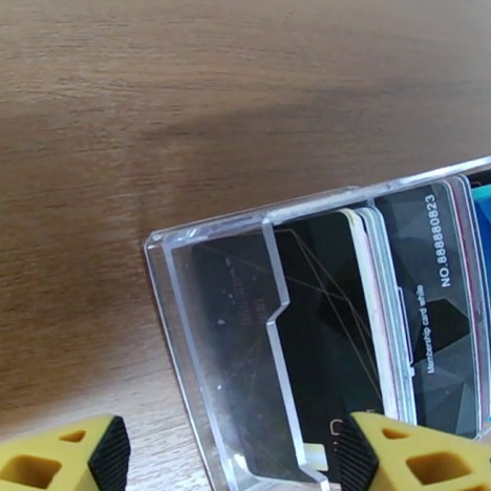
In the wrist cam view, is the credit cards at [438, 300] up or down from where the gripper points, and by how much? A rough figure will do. 7mm up.
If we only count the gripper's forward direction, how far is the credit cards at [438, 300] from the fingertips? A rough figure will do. 34mm.
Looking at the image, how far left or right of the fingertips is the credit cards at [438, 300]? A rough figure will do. 56mm to the right.
